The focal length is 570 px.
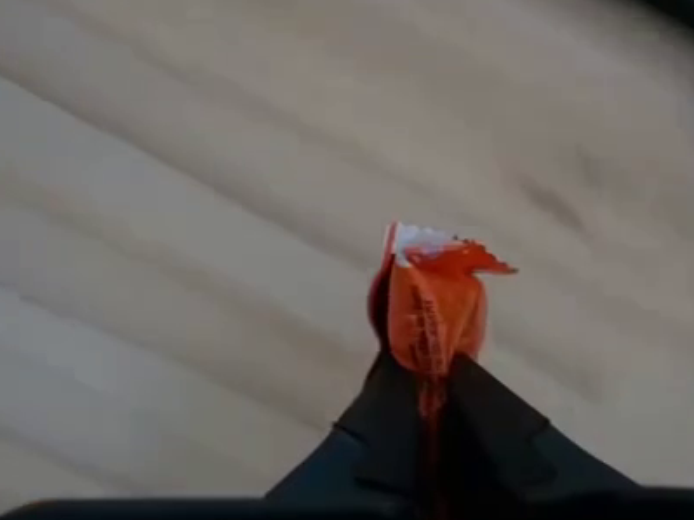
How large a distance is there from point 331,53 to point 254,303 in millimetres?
85

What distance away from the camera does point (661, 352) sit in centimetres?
17.8

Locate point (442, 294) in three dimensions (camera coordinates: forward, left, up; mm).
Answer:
(100, -17, -6)

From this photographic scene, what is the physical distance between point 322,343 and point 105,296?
0.215 ft

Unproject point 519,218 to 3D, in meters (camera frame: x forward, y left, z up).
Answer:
(0.182, -0.056, 0.013)

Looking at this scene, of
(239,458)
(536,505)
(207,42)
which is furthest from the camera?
(207,42)

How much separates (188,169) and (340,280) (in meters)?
0.058

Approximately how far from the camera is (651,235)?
0.608ft

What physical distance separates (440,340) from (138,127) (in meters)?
0.126

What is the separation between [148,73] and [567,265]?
5.76 inches

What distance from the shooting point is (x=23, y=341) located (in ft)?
0.535

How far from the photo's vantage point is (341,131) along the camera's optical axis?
7.18 inches

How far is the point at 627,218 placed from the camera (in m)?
0.186

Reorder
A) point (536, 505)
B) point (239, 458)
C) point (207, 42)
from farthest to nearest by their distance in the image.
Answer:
1. point (207, 42)
2. point (239, 458)
3. point (536, 505)

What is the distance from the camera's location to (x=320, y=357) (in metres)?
0.169

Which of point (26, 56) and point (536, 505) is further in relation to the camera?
point (26, 56)

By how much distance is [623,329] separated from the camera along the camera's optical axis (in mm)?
179

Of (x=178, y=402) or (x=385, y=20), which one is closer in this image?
(x=178, y=402)

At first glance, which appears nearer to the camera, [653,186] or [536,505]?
[536,505]

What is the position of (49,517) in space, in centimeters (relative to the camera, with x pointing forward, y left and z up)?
(3.6, 1.9, -1.7)

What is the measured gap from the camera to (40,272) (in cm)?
16.7

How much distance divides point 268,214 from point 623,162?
11.9 cm

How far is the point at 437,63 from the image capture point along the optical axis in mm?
190
